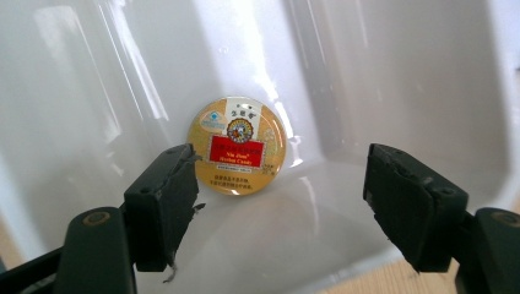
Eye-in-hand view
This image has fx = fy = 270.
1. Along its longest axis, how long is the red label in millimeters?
36
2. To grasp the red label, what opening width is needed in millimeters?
16
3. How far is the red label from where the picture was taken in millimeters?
186
